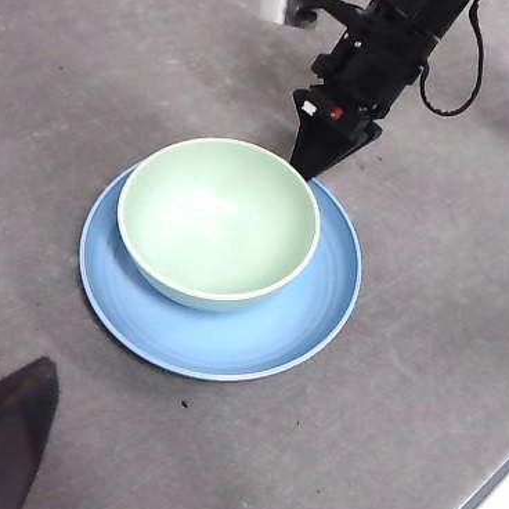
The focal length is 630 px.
Question: Tell me how far the end effector's fingertips are from the plate at 296,331. A rough figure will do.
Answer: 322 millimeters

Question: Check whether the end effector's approach axis comes within 50 millimeters of the bowl at 216,213.
Answer: no

